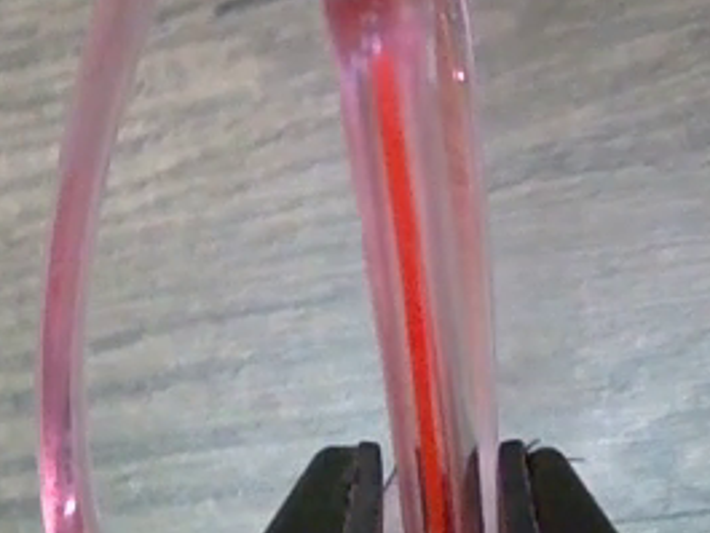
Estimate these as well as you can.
1. What distance is the spot at (497, 116) from the camera at (metres)?
The camera's distance to the spot at (497, 116) comes out to 0.166 m.
2. What distance is the spot at (483, 330) from the camera at (metres)?
The camera's distance to the spot at (483, 330) comes out to 0.179 m.
3. What distance is the spot at (116, 403) from the camera at (metres)?
The camera's distance to the spot at (116, 403) comes out to 0.204 m.
4. What distance is the spot at (162, 520) from the camera at (metres)?
The camera's distance to the spot at (162, 520) comes out to 0.211 m.
5. What distance is the spot at (700, 277) from the camera at (metres)?
The camera's distance to the spot at (700, 277) comes out to 0.168 m.
6. What distance is the spot at (566, 338) from the camera at (metres)?
The camera's distance to the spot at (566, 338) comes out to 0.177 m.
